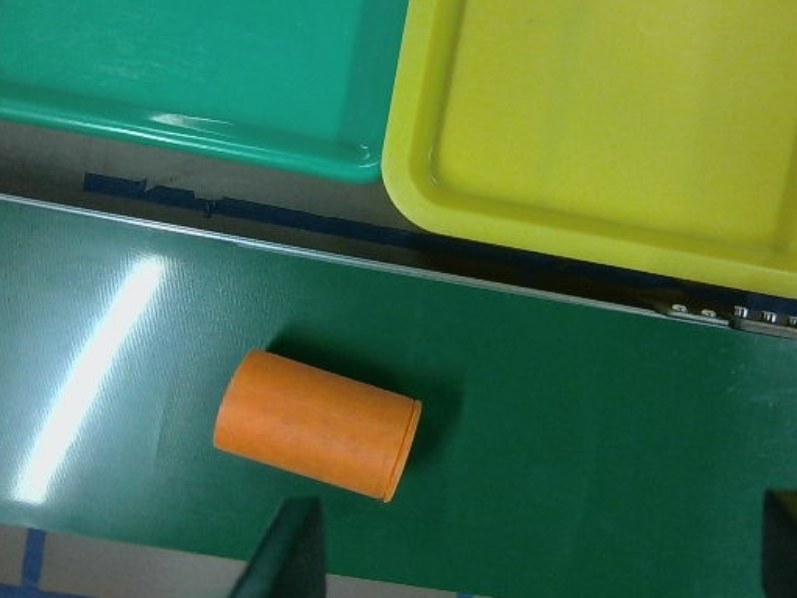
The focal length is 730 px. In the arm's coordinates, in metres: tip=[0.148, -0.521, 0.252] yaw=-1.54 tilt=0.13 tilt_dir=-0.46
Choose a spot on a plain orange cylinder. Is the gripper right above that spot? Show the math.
Plain orange cylinder: at (290, 416)
Where the gripper would land: (488, 370)
Error right in the picture ≈ -0.086 m
Error up in the picture ≈ -0.012 m
Picture right, in the arm's axes = (cos(yaw), sin(yaw)) = (cos(-1.54), sin(-1.54)) = (0.031, -1.000)
Picture up, in the arm's axes = (-sin(yaw), cos(yaw)) = (1.000, 0.031)
Move = error right × picture right + error up × picture up = -0.086 × (0.031, -1.000) + (-0.012) × (1.000, 0.031) = (-0.015, 0.086) m
Goal = tip + move = (0.148, -0.521) + (-0.015, 0.086) = (0.133, -0.435) m
Length of the move = √((-0.015)² + 0.086²) = 0.087 m
Lined up (within 0.02 m)? 0.087 ≥ 0.02, so no
